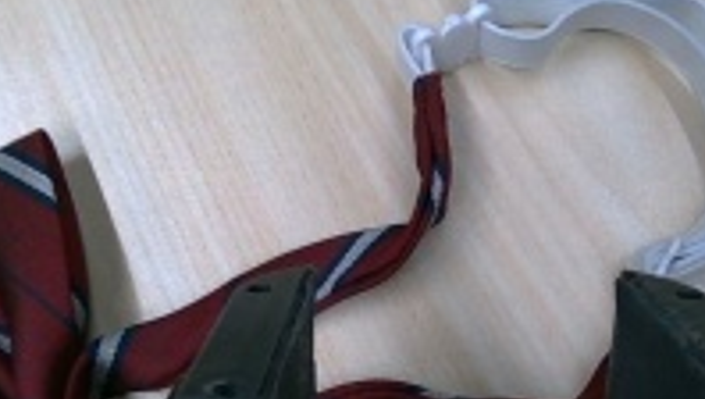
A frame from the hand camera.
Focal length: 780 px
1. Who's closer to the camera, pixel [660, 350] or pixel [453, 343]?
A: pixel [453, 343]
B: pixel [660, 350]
B: pixel [660, 350]
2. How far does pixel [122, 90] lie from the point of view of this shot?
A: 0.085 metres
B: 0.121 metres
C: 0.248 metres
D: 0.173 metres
D: 0.173 metres
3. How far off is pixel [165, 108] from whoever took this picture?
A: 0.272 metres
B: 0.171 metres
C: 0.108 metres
B: 0.171 metres
